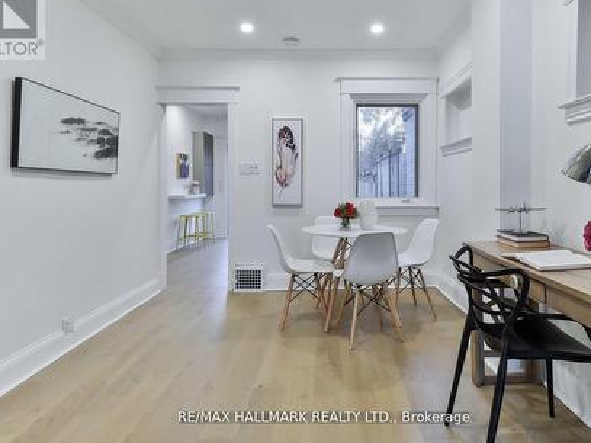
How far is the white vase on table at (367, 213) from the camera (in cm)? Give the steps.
Edge pixels: (366, 199), (368, 230)
Actual span ~ 26.5 cm
Span in pixels = sqrt((368 - 366)**2 + (230 - 199)**2) = 31 px
Focal length ~ 370 px
Depth = focal length * actual span / span in pixels = 370 * 26.5 / 31 = 316.3 cm
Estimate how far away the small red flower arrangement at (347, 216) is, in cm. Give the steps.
Edge pixels: (337, 205), (350, 225)
Actual span ~ 20.0 cm
Span in pixels = sqrt((350 - 337)**2 + (225 - 205)**2) = 24 px
Depth = focal length * actual span / span in pixels = 370 * 20.0 / 24 = 308.3 cm
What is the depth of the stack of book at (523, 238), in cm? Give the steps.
Edge pixels: (496, 238), (550, 241)
Actual span ~ 28.6 cm
Span in pixels = sqrt((550 - 496)**2 + (241 - 238)**2) = 54 px
Depth = focal length * actual span / span in pixels = 370 * 28.6 / 54 = 196.0 cm
